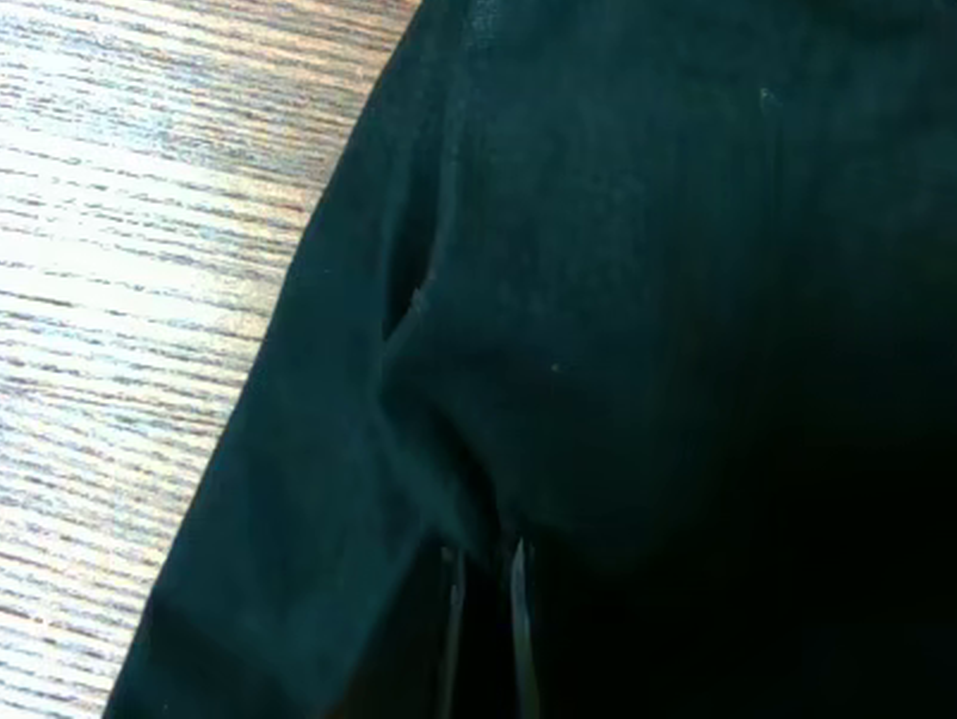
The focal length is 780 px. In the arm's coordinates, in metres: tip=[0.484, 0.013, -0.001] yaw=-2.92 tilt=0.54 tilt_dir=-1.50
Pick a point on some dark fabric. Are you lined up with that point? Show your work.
Dark fabric: pixel (769, 314)
Going straight down, the gripper lands at: (486, 553)
Error right in the image ≈ 0.040 m
Error up in the image ≈ 0.032 m
Image right, in the arm's axes = (cos(yaw), sin(yaw)) = (cos(-2.92), sin(-2.92)) = (-0.976, -0.220)
Image up, in the arm's axes = (-sin(yaw), cos(yaw)) = (0.220, -0.976)
Move = error right × image right + error up × image up = 0.040 × (-0.976, -0.220) + 0.032 × (0.220, -0.976) = (-0.032, -0.040) m
New position = tip + move = (0.484, 0.013) + (-0.032, -0.040) = (0.452, -0.027) m
Distance to move = √((-0.032)² + (-0.040)²) = 0.051 m
Lined up (within 0.02 m)? 0.051 ≥ 0.02, so no
